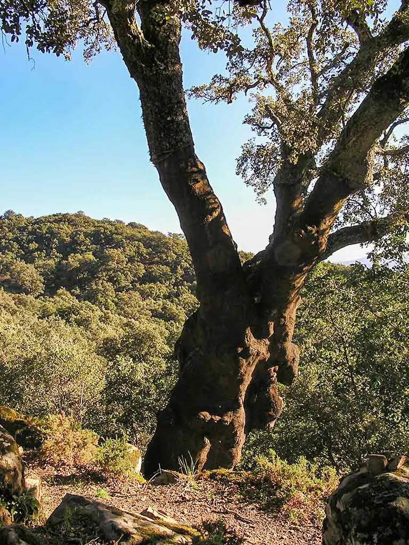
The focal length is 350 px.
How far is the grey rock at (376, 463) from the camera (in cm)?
212.5
